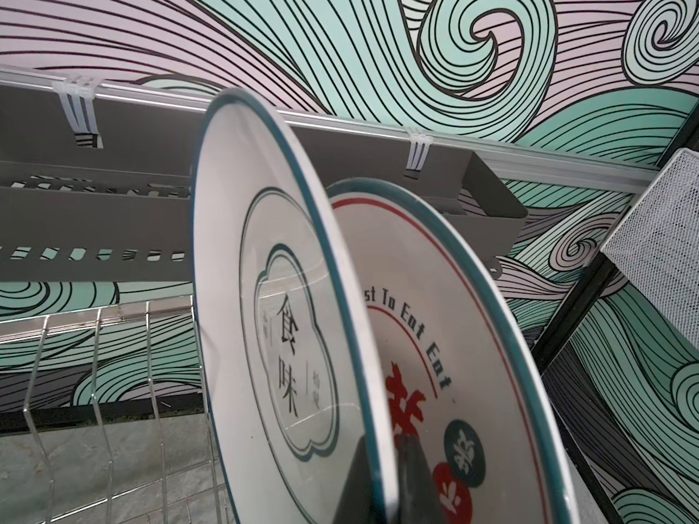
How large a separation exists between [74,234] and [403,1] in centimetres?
29.2

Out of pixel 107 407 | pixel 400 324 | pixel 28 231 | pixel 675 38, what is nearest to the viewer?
pixel 400 324

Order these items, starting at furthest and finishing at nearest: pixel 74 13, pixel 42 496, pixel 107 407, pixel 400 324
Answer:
pixel 107 407, pixel 42 496, pixel 74 13, pixel 400 324

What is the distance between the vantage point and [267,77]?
0.328 metres

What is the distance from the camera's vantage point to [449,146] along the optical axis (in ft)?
1.175

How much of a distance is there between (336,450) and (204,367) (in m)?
0.121

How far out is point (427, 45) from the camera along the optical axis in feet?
1.082

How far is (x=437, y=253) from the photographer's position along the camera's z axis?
0.330 ft

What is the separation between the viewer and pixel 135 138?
1.010ft

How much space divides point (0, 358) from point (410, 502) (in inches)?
22.59

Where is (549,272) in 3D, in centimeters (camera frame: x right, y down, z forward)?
(33.1, 1.6, 57.3)

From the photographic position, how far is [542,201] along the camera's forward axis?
1.561 ft

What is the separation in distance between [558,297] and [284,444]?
1.940 feet

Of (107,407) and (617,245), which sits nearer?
(617,245)

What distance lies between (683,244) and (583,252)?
0.177 metres

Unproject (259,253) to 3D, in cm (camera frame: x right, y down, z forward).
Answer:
(-4.0, -0.4, 17.5)

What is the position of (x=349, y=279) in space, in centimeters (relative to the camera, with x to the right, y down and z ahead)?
(0.1, 0.3, 7.3)

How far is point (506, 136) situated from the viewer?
15.84 inches

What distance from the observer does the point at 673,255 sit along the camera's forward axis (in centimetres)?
38.8

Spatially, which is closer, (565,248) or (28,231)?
(28,231)

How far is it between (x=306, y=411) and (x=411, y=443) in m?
0.081

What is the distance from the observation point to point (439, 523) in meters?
0.066

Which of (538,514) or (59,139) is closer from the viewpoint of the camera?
(538,514)
